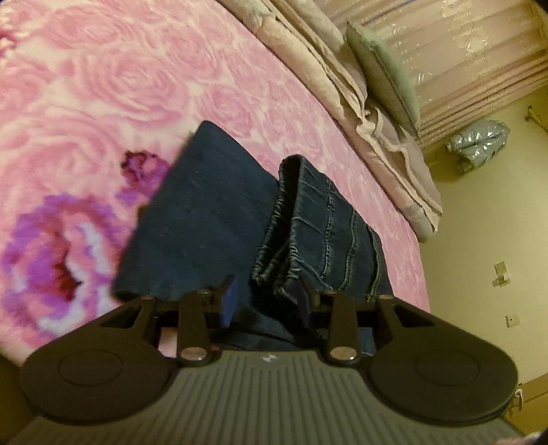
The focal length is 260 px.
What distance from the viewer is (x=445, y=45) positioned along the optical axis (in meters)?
1.203

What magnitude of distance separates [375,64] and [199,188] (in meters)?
0.698

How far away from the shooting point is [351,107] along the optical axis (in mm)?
665

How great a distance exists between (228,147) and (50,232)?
17.1 centimetres

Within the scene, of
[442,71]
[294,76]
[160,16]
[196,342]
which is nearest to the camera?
[196,342]

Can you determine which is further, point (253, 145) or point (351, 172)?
point (351, 172)

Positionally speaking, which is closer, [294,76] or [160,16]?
[160,16]

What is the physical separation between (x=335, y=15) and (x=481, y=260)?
1940 mm

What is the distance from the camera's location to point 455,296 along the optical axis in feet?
4.278

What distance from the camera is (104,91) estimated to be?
167 mm

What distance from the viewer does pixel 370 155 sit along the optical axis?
754 millimetres

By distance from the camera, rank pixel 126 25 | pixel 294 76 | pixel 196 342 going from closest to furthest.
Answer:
pixel 196 342 → pixel 126 25 → pixel 294 76

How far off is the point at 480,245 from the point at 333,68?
1633 millimetres

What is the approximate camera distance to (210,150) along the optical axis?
21.6 cm

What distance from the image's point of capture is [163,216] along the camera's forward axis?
0.540ft

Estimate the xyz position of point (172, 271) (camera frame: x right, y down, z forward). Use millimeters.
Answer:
(-61, 32, 152)

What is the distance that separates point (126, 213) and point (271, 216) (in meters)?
0.129

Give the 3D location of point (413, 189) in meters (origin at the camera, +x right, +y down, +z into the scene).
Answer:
(0.570, -0.124, 0.891)

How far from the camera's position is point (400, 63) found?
0.621 metres

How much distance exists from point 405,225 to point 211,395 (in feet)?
3.475

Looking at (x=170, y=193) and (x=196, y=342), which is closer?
(x=196, y=342)

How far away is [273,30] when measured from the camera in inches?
20.50

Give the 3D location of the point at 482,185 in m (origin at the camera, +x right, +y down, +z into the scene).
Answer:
(1.768, -0.300, 1.563)
